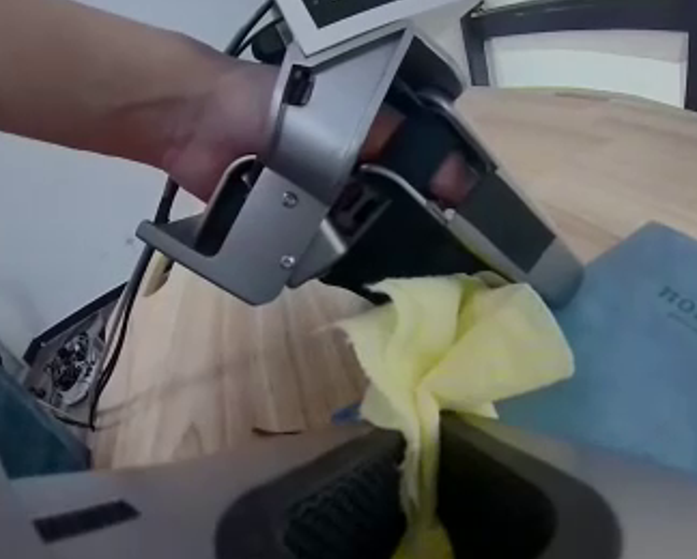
### Please report the distance between the lens and the crumpled yellow cloth near (x=454, y=334). Use a full sentence.
The camera is separated from the crumpled yellow cloth near (x=454, y=334) by 10.4 cm.

### What's the camera's distance to the spot at (x=495, y=349)? Use a full sentence.
The camera sees the spot at (x=495, y=349) at a depth of 9.8 cm.

### Need depth of the spot at (x=323, y=467) from the camera. Use a full sentence.
The camera sees the spot at (x=323, y=467) at a depth of 7.1 cm.

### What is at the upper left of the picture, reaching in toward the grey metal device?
A person's bare arm

### Tell me the distance from the viewpoint to the spot at (x=358, y=435). Use a full sentence.
Relative to the camera, the spot at (x=358, y=435) sits at a depth of 9.0 cm.

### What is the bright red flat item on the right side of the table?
It's blue, not red.

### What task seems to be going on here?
A person using a hand-held gripper seems to be handling a crumpled yellow cloth or tissue over a table.

